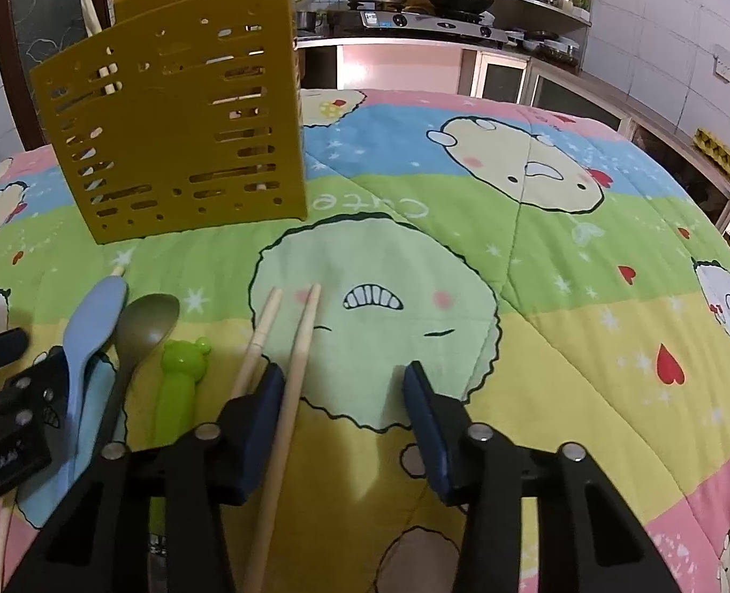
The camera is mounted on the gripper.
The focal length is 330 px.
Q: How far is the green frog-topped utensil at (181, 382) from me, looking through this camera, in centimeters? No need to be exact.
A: roughly 11 centimeters
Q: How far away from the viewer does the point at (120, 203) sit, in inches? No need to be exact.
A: roughly 6 inches
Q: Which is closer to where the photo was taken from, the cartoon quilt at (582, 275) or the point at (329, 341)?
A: the point at (329, 341)
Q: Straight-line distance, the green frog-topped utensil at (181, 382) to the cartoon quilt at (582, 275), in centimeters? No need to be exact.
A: roughly 20 centimeters
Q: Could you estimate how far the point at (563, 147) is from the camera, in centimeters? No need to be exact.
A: roughly 26 centimeters
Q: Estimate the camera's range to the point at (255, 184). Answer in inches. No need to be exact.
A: roughly 6 inches
